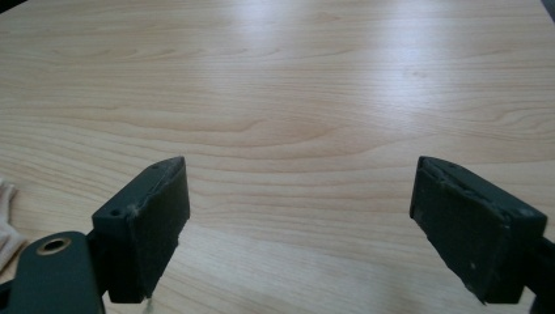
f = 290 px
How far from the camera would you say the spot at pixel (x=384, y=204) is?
14.2 cm.
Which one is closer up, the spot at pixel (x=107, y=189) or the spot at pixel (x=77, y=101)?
The spot at pixel (x=107, y=189).
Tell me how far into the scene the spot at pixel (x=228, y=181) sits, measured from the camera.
16.9 cm.
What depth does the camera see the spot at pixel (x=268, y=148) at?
18.1 cm.
